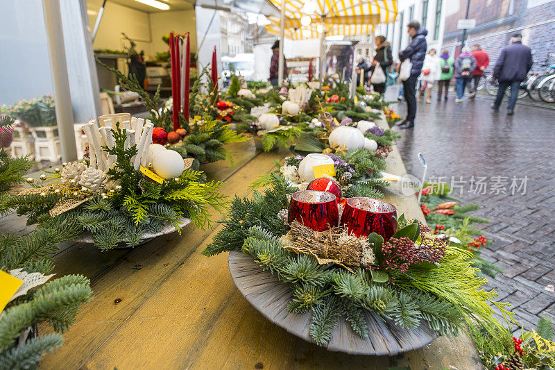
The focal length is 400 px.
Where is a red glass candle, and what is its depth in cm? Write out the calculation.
Position in the image: (369, 217)
Edge pixels: (343, 212), (396, 222)
Apparent size = √((396 − 343)² + (222 − 212)²) = 54 px
Actual size ≈ 8.5 cm
Depth = focal length × actual size ÷ apparent size = 400 × 8.5 ÷ 54 = 63.0 cm
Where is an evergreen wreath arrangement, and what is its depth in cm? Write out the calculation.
Position in the image: (367, 287)
Edge pixels: (219, 232), (510, 316)
Apparent size = √((510 − 219)² + (316 − 232)²) = 303 px
Actual size ≈ 42.9 cm
Depth = focal length × actual size ÷ apparent size = 400 × 42.9 ÷ 303 = 56.6 cm
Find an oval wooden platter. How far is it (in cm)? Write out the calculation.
Position in the image: (300, 324)
Edge pixels: (232, 276), (419, 347)
Apparent size = √((419 − 232)² + (347 − 276)²) = 200 px
Actual size ≈ 26.2 cm
Depth = focal length × actual size ÷ apparent size = 400 × 26.2 ÷ 200 = 52.4 cm
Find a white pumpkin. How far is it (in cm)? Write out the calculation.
Position in the image: (347, 137)
Edge pixels: (329, 134), (363, 140)
Apparent size = √((363 − 329)² + (140 − 134)²) = 35 px
Actual size ≈ 10.7 cm
Depth = focal length × actual size ÷ apparent size = 400 × 10.7 ÷ 35 = 122.3 cm
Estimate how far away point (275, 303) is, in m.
0.540
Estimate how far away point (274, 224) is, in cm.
69.1
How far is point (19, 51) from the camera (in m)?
1.549
